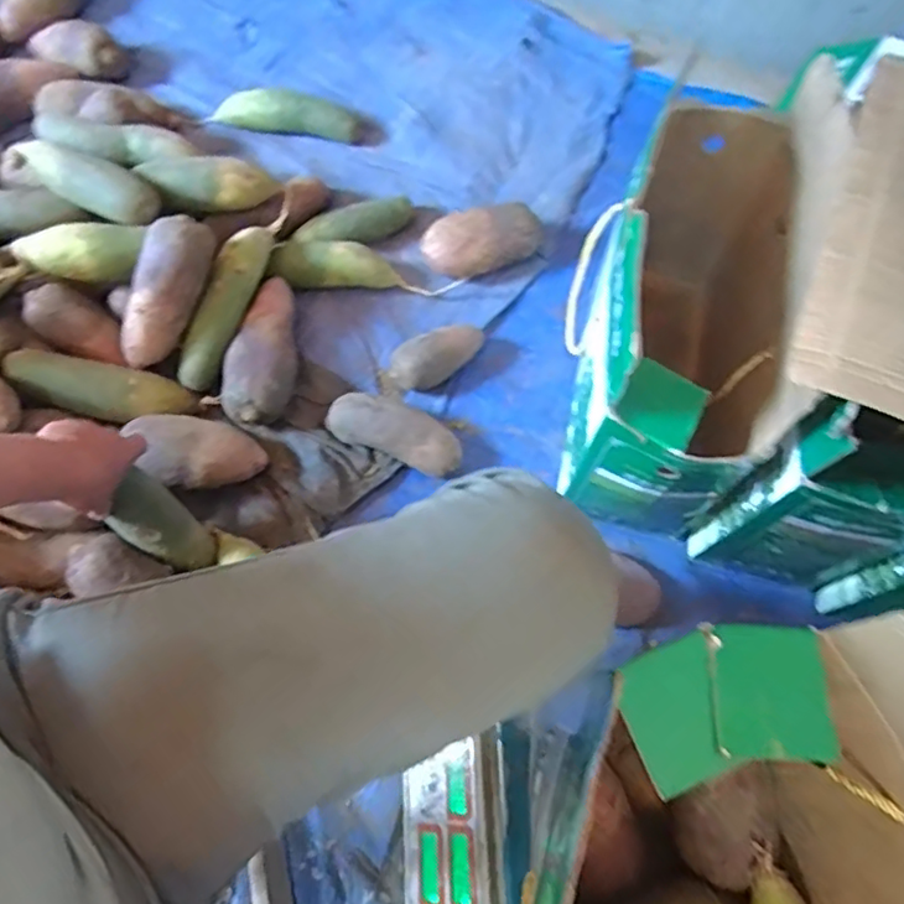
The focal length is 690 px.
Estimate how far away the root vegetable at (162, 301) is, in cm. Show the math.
Edges: (187, 215), (141, 369)
Physical span ≈ 17.8 cm
Apparent span = sqrt((187 - 141)^2 + (369 - 215)^2) = 161 px
Distance from the camera = focal length * physical span / apparent span = 690 * 17.8 / 161 = 76.3 cm
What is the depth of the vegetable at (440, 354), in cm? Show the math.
Edges: (386, 378), (484, 334)
Physical span ≈ 12.9 cm
Apparent span = sqrt((484 - 386)^2 + (378 - 334)^2) = 107 px
Distance from the camera = focal length * physical span / apparent span = 690 * 12.9 / 107 = 83.2 cm
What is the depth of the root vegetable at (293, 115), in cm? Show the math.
Edges: (213, 112), (381, 133)
Physical span ≈ 23.8 cm
Apparent span = sqrt((381 - 213)^2 + (133 - 112)^2) = 169 px
Distance from the camera = focal length * physical span / apparent span = 690 * 23.8 / 169 = 97.2 cm
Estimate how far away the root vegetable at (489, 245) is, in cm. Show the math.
Edges: (420, 252), (542, 226)
Physical span ≈ 15.7 cm
Apparent span = sqrt((542 - 420)^2 + (252 - 226)^2) = 125 px
Distance from the camera = focal length * physical span / apparent span = 690 * 15.7 / 125 = 86.7 cm
